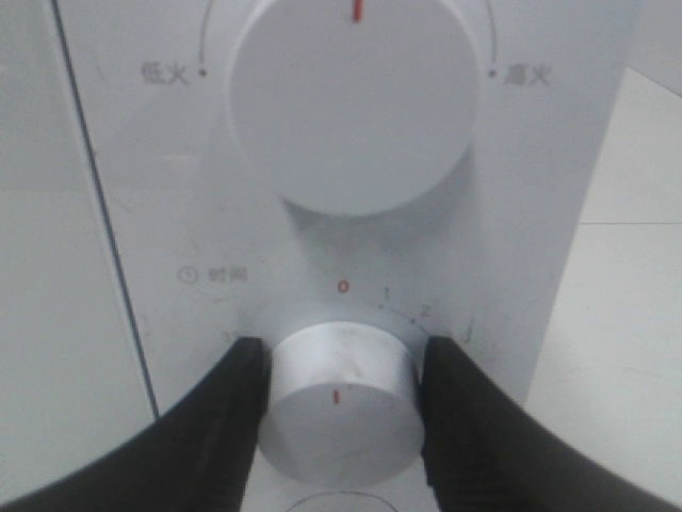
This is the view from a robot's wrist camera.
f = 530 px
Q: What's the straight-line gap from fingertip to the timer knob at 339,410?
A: About 1.2cm straight-line.
